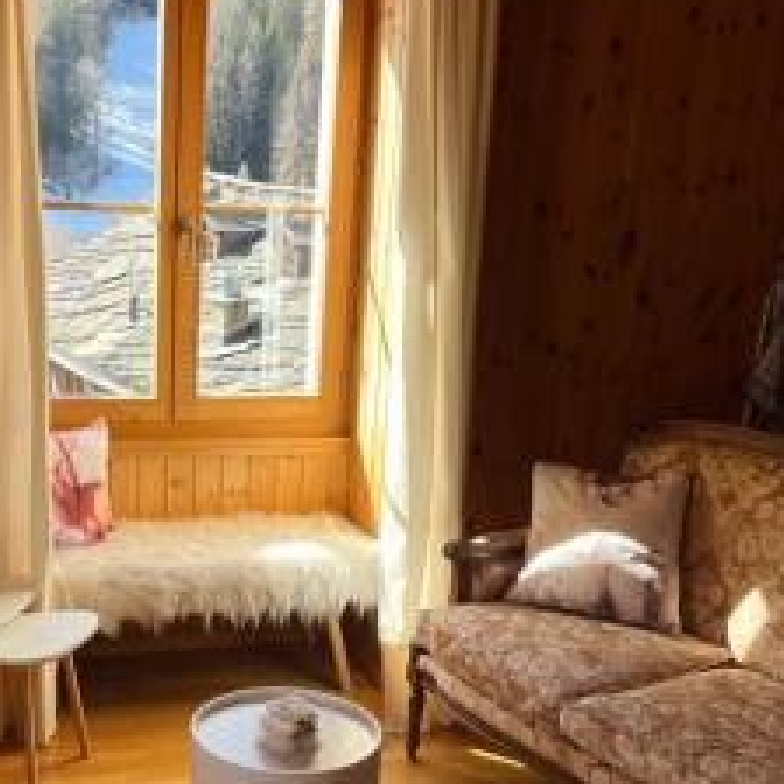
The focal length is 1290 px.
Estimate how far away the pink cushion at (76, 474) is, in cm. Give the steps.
Opposite edges: (78, 425), (83, 544)
True size: about 34.1 cm
Apparent size = sqrt((83 - 78)^2 + (544 - 425)^2) = 119 px
Depth = focal length * true size / apparent size = 1290 * 34.1 / 119 = 369.7 cm
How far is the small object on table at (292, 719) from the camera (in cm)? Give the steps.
Opposite edges: (290, 693), (290, 753)
True size: about 11.5 cm
Apparent size = 753 - 693 = 60 px
Depth = focal length * true size / apparent size = 1290 * 11.5 / 60 = 247.2 cm
